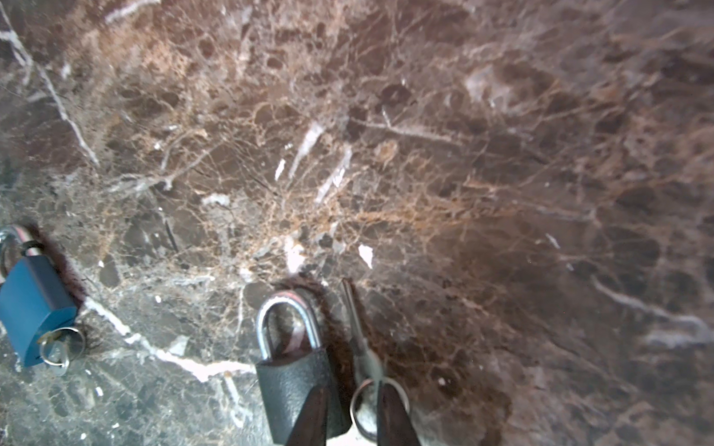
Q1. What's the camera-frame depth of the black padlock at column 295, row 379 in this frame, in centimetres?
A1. Its depth is about 10.5 centimeters.

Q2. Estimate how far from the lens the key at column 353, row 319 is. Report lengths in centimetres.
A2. Close to 11.1 centimeters.

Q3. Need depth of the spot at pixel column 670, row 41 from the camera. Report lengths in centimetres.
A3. It's 8.6 centimeters away.

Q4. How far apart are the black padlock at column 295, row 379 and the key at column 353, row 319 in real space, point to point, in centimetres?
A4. Roughly 2.8 centimeters.

